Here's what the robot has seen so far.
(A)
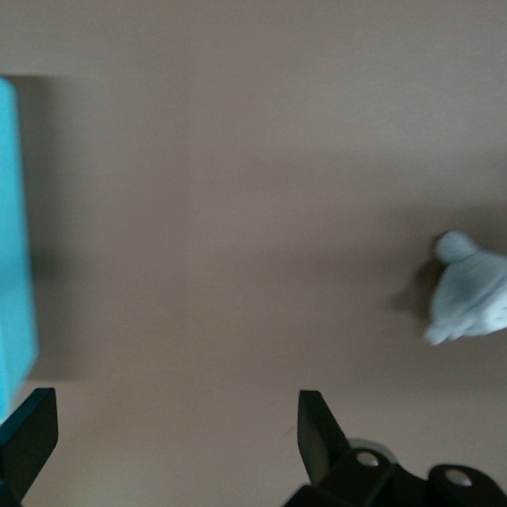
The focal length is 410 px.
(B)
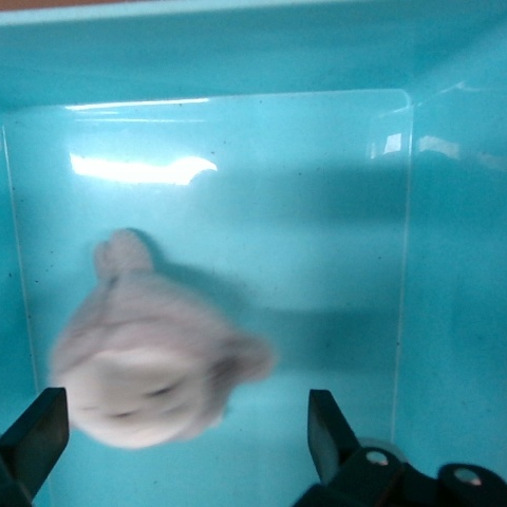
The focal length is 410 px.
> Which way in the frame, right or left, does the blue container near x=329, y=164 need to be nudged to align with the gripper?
left
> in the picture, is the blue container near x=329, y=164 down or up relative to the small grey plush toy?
up
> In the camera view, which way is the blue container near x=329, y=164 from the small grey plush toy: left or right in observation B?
right
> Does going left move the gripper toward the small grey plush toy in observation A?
no
